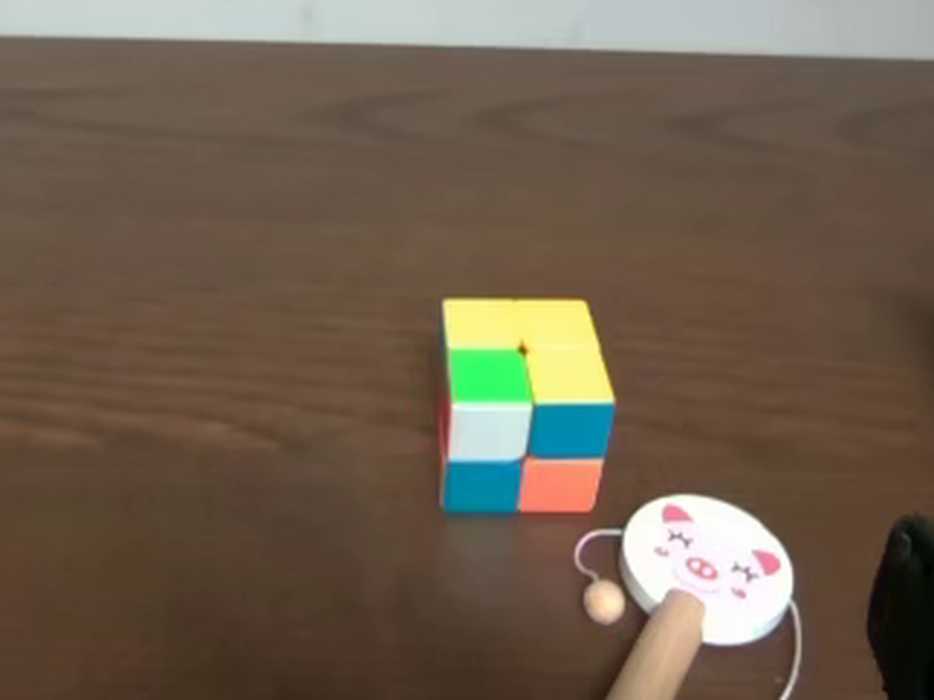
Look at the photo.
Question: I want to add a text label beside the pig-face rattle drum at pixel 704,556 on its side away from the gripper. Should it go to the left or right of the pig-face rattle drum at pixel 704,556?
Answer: right

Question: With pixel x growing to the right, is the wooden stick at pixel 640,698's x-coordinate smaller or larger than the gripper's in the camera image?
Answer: larger

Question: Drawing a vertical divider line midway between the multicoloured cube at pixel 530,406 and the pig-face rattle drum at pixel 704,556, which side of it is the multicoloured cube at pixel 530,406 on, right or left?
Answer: left

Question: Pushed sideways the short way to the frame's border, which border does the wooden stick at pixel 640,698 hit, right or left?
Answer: right

